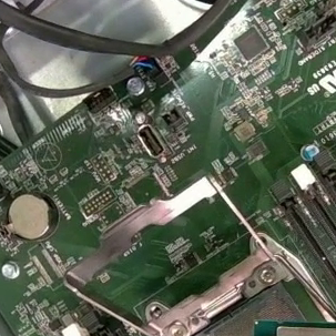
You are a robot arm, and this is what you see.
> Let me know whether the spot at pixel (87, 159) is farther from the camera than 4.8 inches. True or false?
true
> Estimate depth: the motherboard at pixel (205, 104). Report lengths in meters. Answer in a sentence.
The motherboard at pixel (205, 104) is at a depth of 0.194 meters.
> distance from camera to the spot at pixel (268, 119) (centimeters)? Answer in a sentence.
Relative to the camera, the spot at pixel (268, 119) sits at a depth of 18.8 centimeters.
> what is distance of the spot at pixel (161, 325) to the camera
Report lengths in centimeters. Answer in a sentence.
From the viewpoint of this photo, the spot at pixel (161, 325) is 18.0 centimeters away.
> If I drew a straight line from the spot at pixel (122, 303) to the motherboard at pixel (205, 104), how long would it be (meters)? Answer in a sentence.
The straight-line distance between the spot at pixel (122, 303) and the motherboard at pixel (205, 104) is 0.095 meters.
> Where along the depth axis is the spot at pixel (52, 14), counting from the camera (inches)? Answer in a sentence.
In camera coordinates, the spot at pixel (52, 14) has a depth of 9.0 inches.
